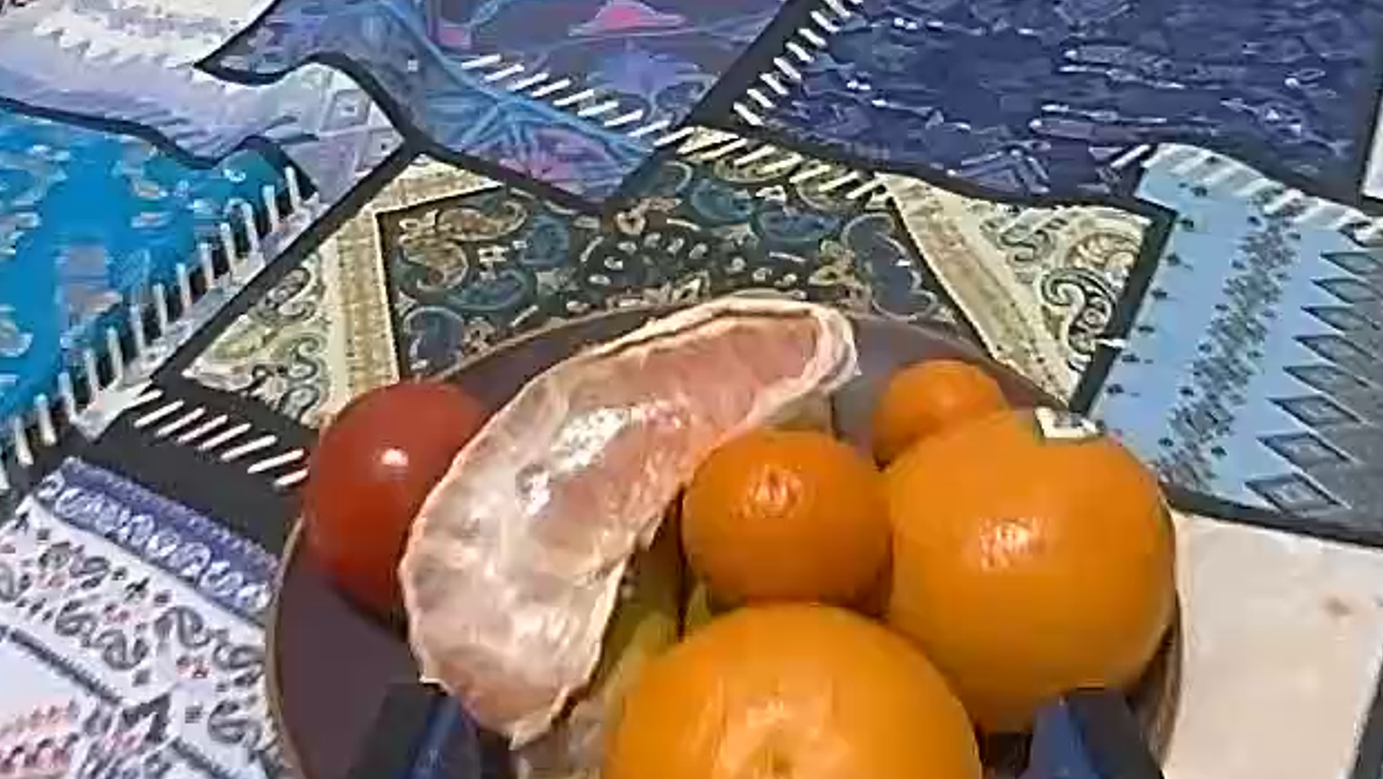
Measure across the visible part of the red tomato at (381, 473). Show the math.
True size: about 4.7 cm
Edge pixels: (333, 579), (423, 382)
Apparent size = sqrt((423 - 333)^2 + (579 - 382)^2) = 217 px
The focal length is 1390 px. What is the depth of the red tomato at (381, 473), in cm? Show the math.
Distance from the camera = focal length * true size / apparent size = 1390 * 4.7 / 217 = 30.1 cm
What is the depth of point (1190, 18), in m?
0.463
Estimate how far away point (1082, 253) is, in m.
0.390
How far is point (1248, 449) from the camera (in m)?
0.330
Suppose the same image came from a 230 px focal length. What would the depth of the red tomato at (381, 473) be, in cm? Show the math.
Distance from the camera = focal length * true size / apparent size = 230 * 4.7 / 217 = 5.0 cm
